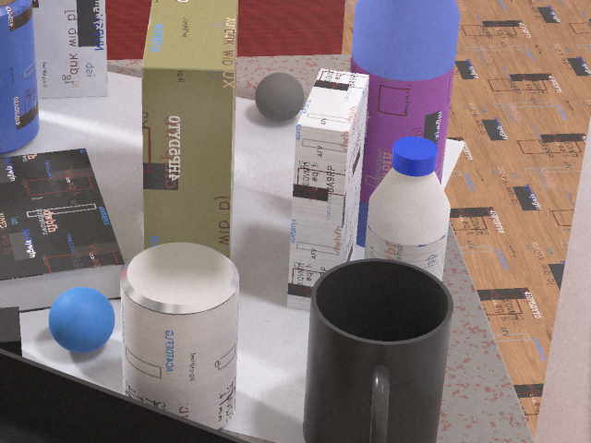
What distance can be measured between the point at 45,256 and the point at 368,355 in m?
0.294

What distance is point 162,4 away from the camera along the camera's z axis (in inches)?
41.93

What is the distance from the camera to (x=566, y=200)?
2917 mm

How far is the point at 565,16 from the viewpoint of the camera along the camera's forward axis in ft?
11.752

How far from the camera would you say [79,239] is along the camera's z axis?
111.1 centimetres

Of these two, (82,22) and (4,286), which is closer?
(4,286)

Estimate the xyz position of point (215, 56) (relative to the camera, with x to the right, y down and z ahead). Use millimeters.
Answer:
(-53, -109, 1004)

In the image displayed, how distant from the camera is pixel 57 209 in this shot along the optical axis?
1141 mm

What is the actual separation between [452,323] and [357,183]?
0.123 m

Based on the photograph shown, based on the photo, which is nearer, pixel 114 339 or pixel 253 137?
pixel 114 339

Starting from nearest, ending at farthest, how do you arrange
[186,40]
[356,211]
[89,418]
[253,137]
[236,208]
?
[89,418] → [186,40] → [356,211] → [236,208] → [253,137]

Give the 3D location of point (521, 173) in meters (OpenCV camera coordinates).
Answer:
(0.443, -0.095, 2.993)

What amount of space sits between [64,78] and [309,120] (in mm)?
380

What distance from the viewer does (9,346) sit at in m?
1.004

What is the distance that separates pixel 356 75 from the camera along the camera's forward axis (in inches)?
42.47

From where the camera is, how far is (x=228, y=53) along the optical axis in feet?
3.310

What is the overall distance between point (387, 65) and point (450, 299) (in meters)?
0.214
